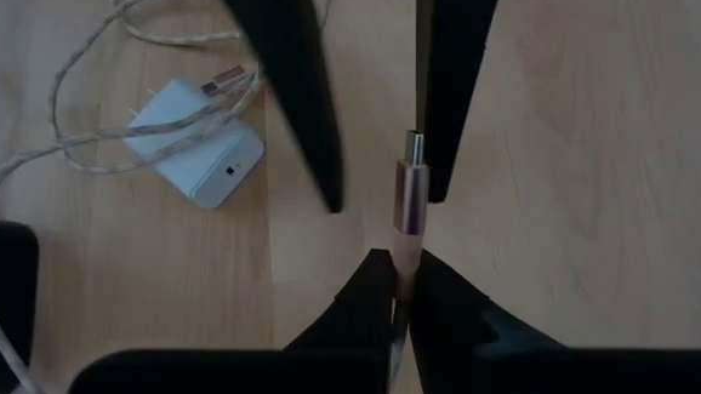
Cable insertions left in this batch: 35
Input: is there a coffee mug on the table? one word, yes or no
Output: No
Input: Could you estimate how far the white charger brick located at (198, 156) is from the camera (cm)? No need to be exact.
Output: 16
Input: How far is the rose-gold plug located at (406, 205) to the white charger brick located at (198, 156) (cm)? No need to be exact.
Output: 11
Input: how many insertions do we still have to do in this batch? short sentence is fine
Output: There are 35 cable insertions left in this batch.
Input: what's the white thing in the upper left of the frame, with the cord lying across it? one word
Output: Charger
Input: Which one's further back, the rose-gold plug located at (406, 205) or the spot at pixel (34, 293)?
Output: spot at pixel (34, 293)
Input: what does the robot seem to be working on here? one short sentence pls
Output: It seems to be handling a USB cable, possibly to plug it into a charger.
